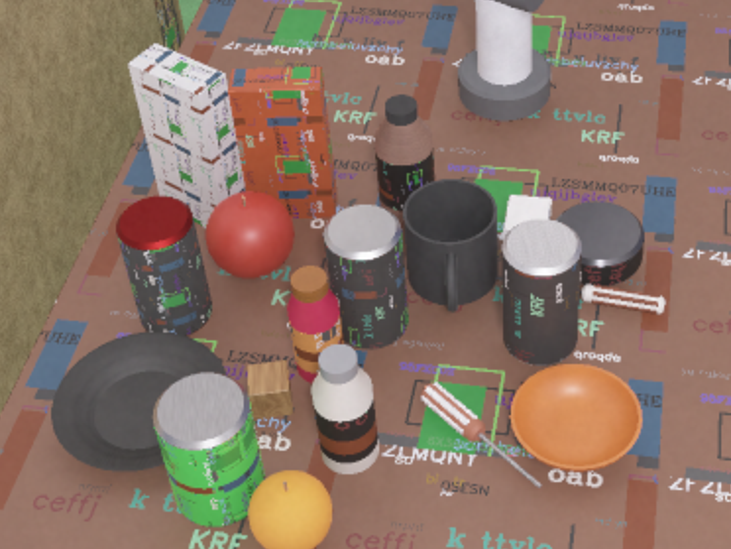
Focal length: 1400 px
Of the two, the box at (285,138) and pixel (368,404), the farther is the box at (285,138).
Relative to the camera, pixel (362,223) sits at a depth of 1.19m.
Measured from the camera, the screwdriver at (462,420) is 1.17m away.
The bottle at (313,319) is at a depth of 1.18m.
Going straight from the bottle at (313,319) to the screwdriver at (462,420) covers 0.15m.
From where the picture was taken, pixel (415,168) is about 1.31m away.
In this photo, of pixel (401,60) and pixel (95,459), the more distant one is pixel (401,60).
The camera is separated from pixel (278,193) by 1.35m.
